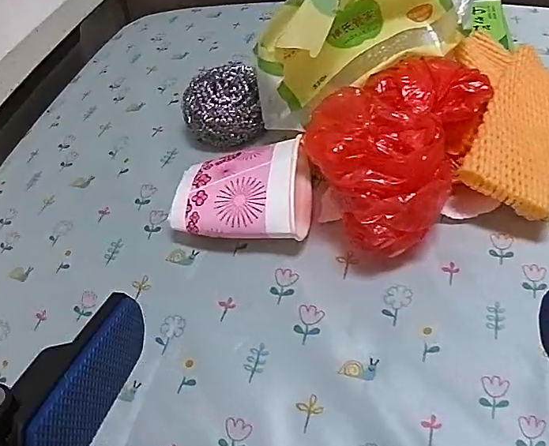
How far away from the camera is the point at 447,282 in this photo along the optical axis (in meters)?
0.273

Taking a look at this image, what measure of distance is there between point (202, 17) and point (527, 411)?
1.775ft

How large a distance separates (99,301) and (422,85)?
25.3 cm

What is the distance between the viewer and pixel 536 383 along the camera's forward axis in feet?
0.726

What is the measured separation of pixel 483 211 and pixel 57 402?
27.2cm

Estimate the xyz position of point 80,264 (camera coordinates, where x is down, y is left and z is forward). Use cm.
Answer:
(3.3, 14.0, 33.2)

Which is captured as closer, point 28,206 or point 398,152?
point 398,152

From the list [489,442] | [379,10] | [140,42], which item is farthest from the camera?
[140,42]

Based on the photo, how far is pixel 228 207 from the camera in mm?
298

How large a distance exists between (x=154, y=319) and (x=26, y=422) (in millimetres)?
223

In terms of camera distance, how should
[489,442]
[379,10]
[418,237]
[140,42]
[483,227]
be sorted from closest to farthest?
1. [489,442]
2. [418,237]
3. [483,227]
4. [379,10]
5. [140,42]

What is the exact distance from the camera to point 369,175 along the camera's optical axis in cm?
25.5

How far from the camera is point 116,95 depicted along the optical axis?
0.475 metres

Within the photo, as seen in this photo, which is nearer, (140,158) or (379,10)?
(379,10)

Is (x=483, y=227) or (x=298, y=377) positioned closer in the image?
(x=298, y=377)

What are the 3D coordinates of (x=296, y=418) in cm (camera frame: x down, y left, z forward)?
(10.2, -0.9, 23.9)

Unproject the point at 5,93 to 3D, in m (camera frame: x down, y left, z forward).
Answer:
(-0.122, 0.284, 0.439)

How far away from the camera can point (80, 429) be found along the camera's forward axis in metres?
0.087

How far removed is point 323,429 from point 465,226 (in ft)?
0.511

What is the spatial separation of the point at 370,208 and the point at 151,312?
15.0cm

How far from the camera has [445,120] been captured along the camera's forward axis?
28.8cm

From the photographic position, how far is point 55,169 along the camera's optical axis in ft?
1.340

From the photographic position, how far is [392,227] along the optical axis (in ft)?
0.828
